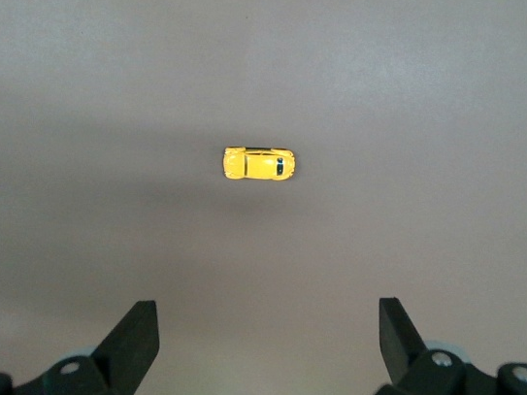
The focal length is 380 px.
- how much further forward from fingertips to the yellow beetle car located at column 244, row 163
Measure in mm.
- I'd say 374 mm.
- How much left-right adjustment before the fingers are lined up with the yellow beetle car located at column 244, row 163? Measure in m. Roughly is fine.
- From here, 0.06 m left.
